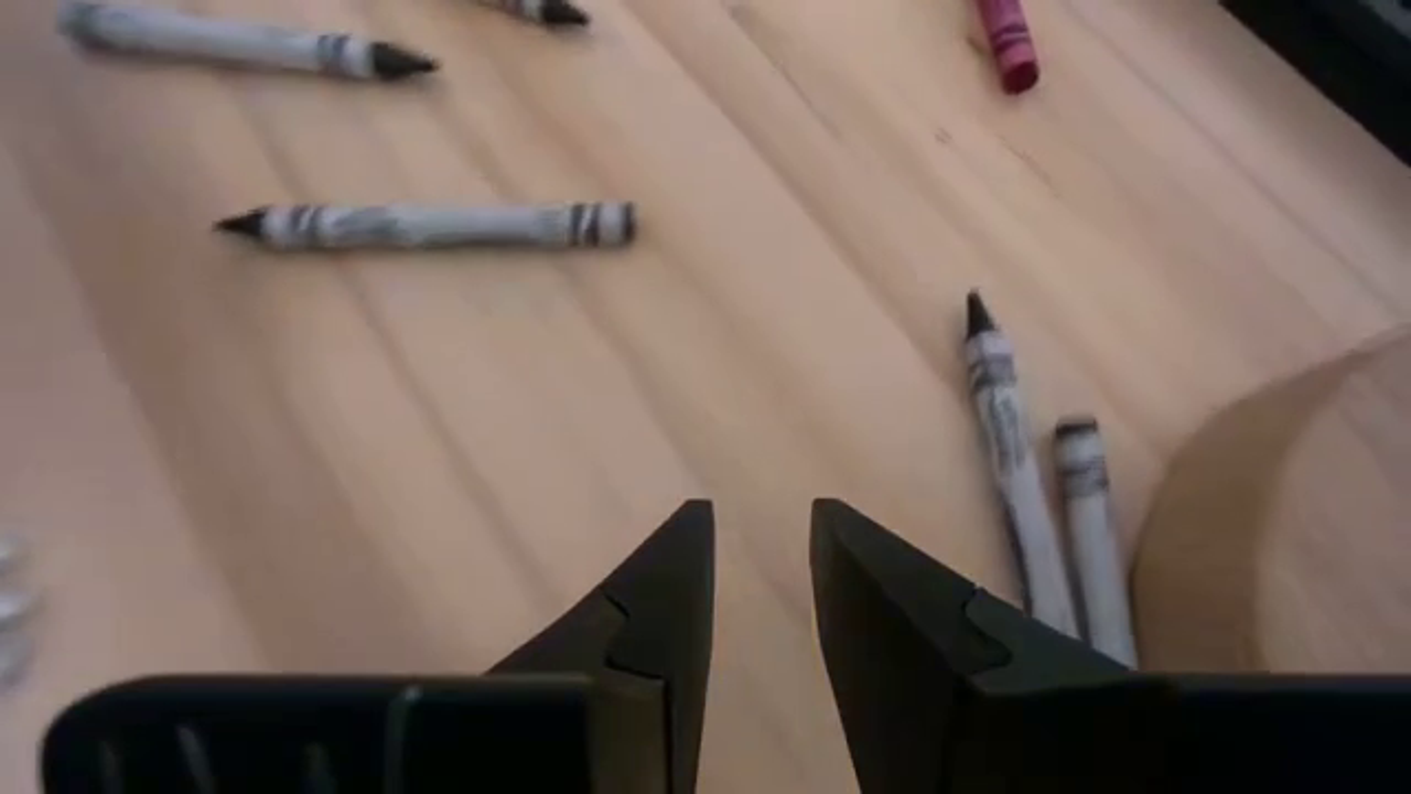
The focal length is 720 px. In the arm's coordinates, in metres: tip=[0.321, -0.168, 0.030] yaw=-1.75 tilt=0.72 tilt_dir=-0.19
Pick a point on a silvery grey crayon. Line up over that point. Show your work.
Silvery grey crayon: pixel (217, 34)
Spot straight below the gripper: (754, 554)
Error right in the picture ≈ -0.127 m
Error up in the picture ≈ 0.120 m
Picture right, in the arm's axes = (cos(yaw), sin(yaw)) = (cos(-1.75), sin(-1.75)) = (-0.178, -0.984)
Picture up, in the arm's axes = (-sin(yaw), cos(yaw)) = (0.984, -0.178)
Move = error right × picture right + error up × picture up = -0.127 × (-0.178, -0.984) + 0.120 × (0.984, -0.178) = (0.141, 0.104) m
New position = tip + move = (0.321, -0.168) + (0.141, 0.104) = (0.462, -0.064) m
Length of the move = √(0.141² + 0.104²) = 0.175 m
Lined up before the move (within 0.02 m)? 0.175 ≥ 0.02, so no
